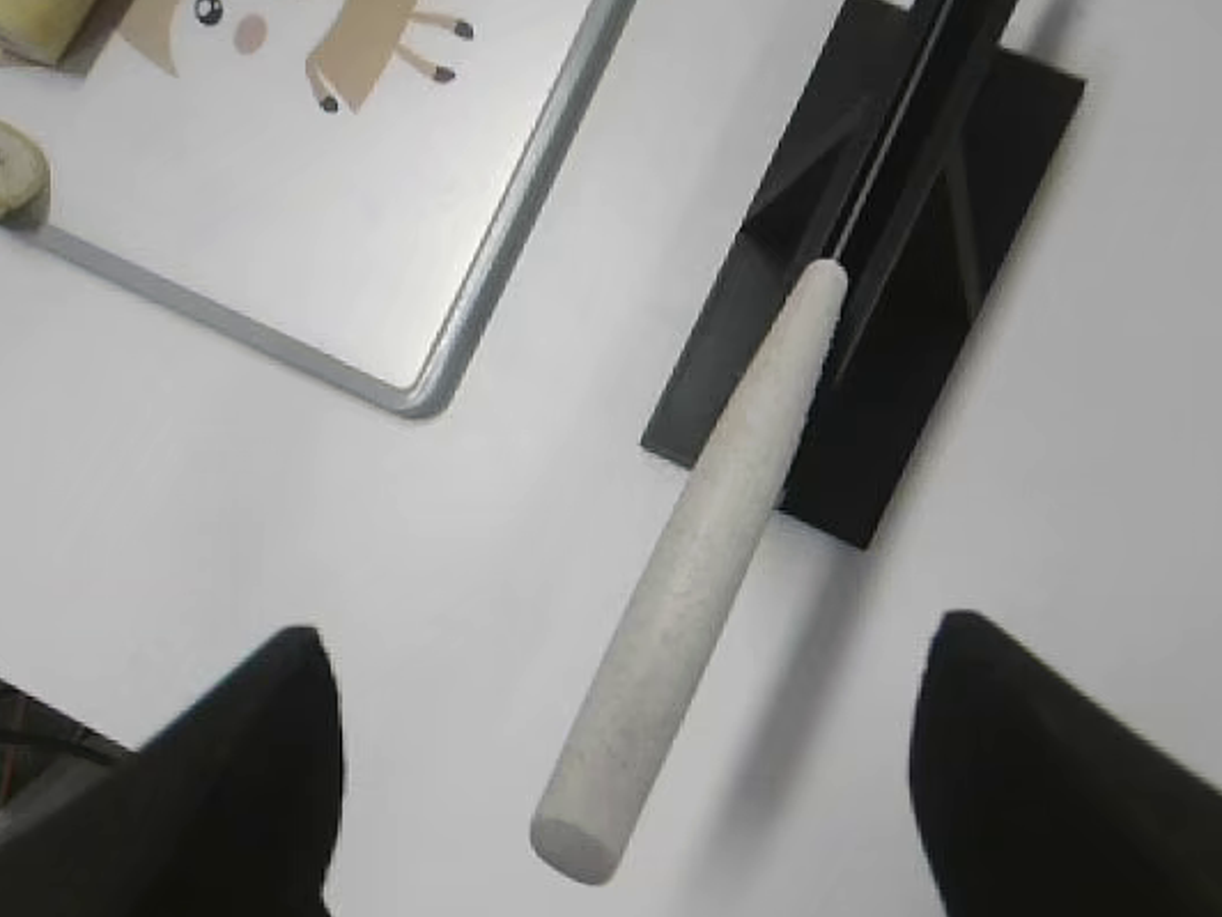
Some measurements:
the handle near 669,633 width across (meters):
0.017
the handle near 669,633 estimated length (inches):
5.1
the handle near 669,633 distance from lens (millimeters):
211
